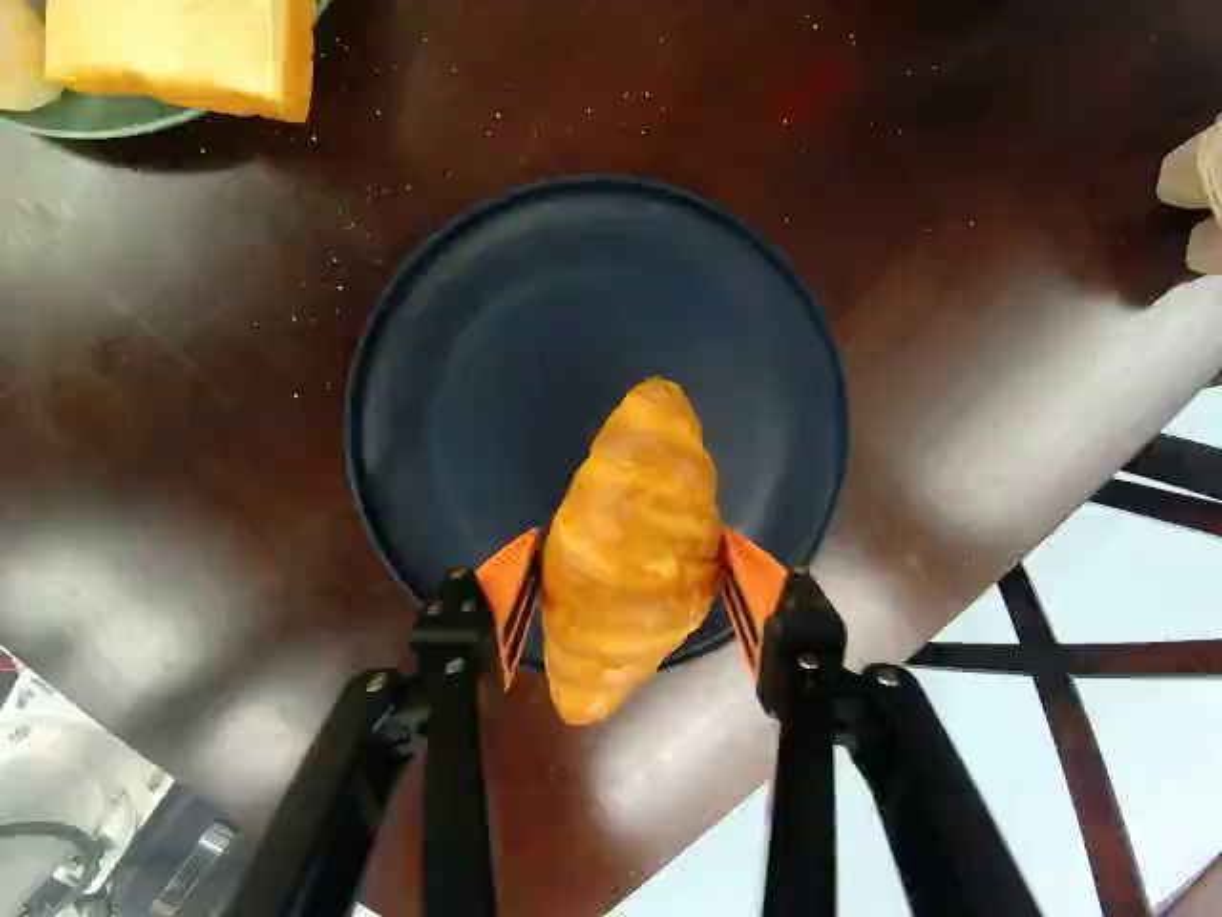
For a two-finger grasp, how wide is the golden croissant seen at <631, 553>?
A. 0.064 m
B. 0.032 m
A
